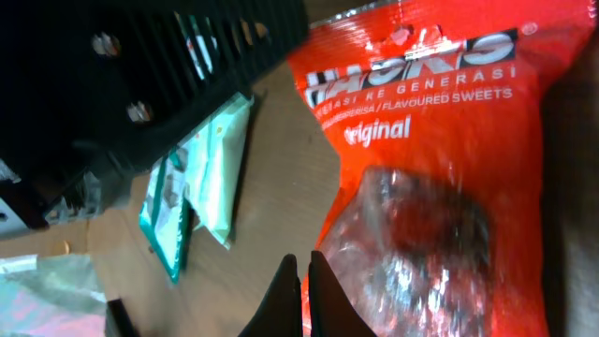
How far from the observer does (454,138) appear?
9.1 cm

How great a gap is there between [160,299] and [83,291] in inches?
24.85

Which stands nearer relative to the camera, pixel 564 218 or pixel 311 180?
pixel 564 218

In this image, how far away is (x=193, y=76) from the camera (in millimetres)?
95

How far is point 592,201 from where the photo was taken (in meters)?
0.098

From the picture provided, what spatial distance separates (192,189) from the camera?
27.1 centimetres

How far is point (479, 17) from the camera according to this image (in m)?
0.098

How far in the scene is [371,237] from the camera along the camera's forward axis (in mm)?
105

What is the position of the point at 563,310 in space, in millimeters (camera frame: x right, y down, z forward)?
(91, 49, 102)

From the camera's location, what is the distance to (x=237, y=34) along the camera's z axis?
9.2cm

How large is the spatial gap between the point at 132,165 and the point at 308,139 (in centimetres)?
11.6

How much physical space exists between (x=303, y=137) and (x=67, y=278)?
91.9cm

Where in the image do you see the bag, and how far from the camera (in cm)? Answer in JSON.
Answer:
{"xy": [421, 140], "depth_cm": 9.8}

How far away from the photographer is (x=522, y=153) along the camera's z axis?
0.274 feet

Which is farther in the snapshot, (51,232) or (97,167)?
(51,232)

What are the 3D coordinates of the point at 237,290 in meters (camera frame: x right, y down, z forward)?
(-0.050, 0.103, 0.253)

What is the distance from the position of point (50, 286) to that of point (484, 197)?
3.379ft

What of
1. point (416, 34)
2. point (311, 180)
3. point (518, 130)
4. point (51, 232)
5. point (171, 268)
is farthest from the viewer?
point (51, 232)
